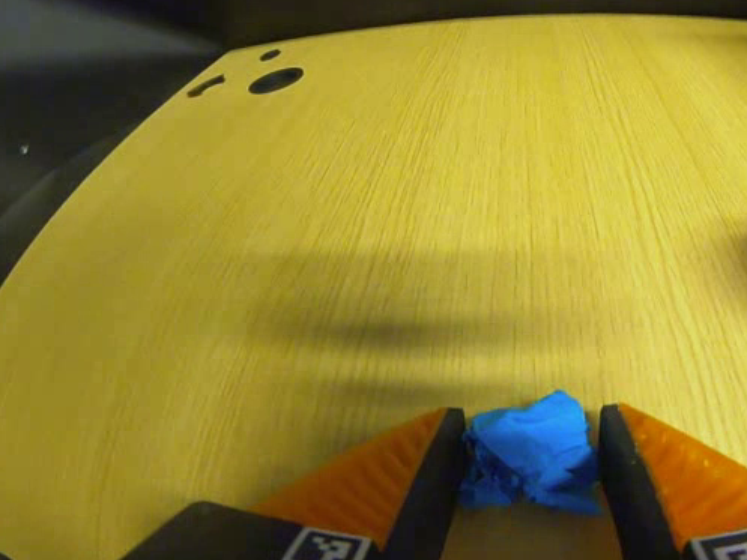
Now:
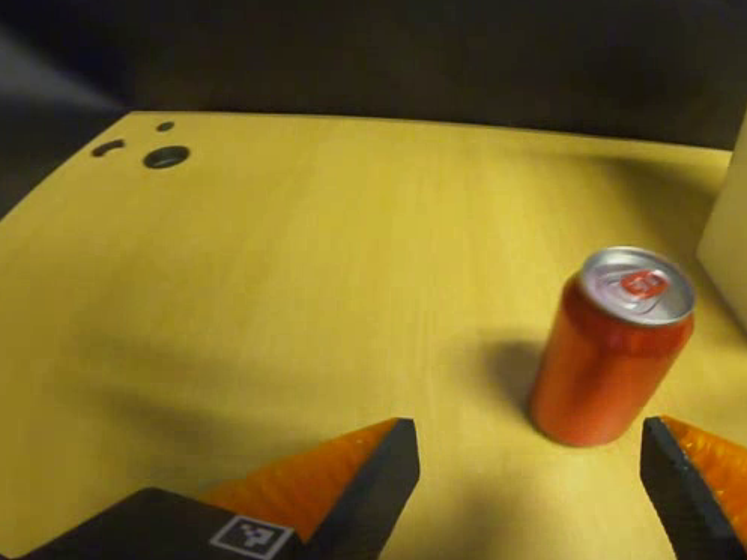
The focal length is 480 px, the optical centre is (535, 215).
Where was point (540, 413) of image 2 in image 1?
out of view
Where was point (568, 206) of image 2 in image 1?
out of view
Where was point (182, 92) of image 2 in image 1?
[284, 19]
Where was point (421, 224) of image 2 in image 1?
[609, 112]
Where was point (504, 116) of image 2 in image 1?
[662, 5]
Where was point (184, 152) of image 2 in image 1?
[296, 73]
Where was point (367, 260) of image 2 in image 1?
[556, 153]
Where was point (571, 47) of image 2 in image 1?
out of view
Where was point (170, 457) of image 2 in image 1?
[308, 442]
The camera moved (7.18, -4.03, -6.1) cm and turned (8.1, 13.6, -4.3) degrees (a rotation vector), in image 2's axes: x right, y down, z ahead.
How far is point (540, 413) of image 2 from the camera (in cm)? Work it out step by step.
Same point in image 1: out of view, so can't triangulate
Depth by eye ≈ 23.6 cm
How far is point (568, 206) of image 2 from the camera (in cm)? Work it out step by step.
Same point in image 1: out of view, so can't triangulate
Depth by eye ≈ 45.9 cm
